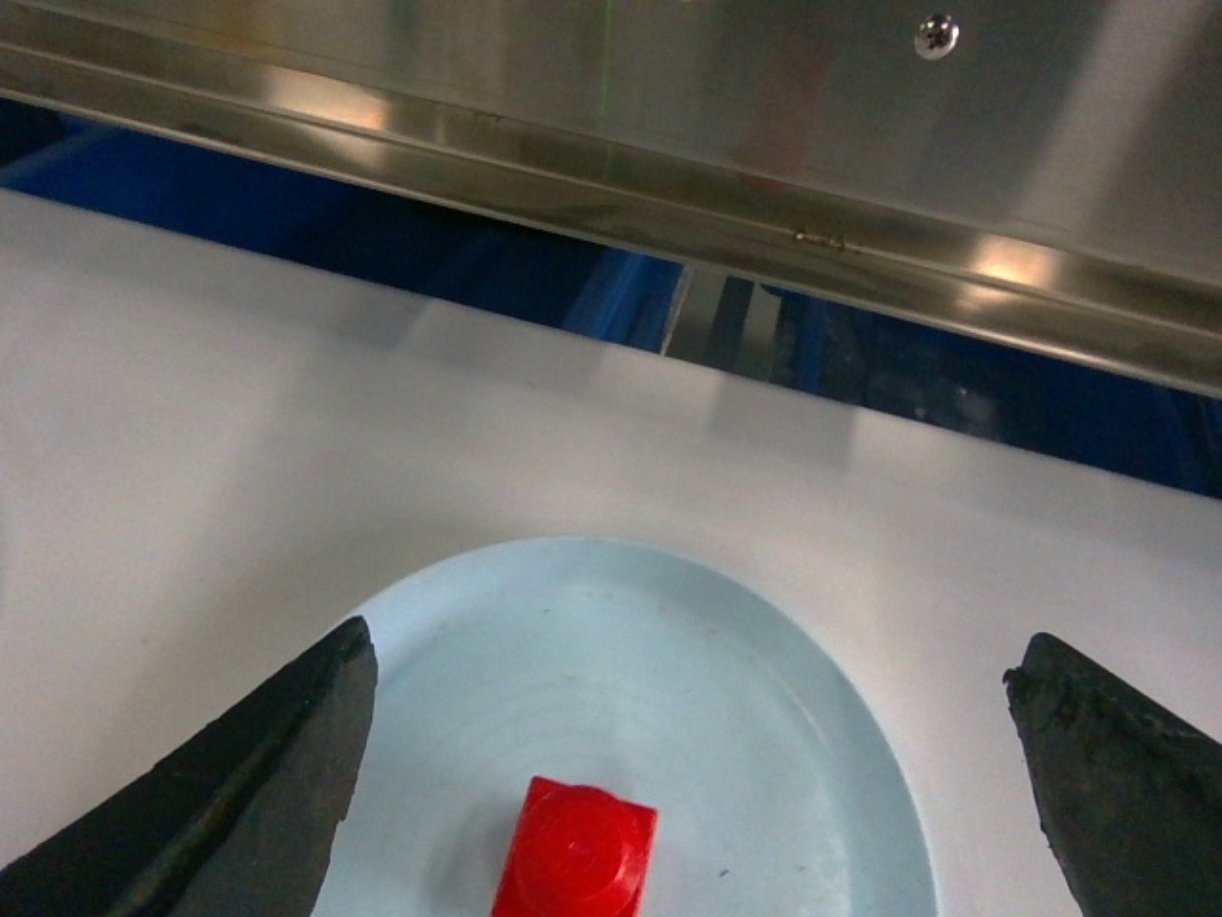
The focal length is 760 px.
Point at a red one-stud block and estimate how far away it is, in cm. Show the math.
Pixel: (577, 854)
Edge pixels: (512, 844), (646, 875)
Size in the image = sqrt((646 - 512)^2 + (875 - 844)^2) = 138 px
True size ≈ 2.8 cm
Depth = focal length * true size / size in the image = 760 * 2.8 / 138 = 15.4 cm
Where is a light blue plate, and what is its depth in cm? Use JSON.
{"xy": [764, 705], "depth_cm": 22.8}
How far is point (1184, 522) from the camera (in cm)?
28.6
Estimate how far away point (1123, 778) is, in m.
0.080
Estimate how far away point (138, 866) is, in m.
0.061
